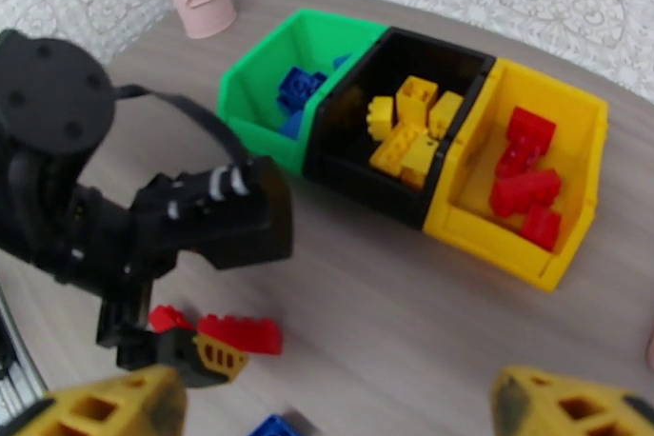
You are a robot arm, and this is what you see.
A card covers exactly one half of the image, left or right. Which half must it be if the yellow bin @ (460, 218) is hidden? right
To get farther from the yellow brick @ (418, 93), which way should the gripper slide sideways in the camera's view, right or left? left
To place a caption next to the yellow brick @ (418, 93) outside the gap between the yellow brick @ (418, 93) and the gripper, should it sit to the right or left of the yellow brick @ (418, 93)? right
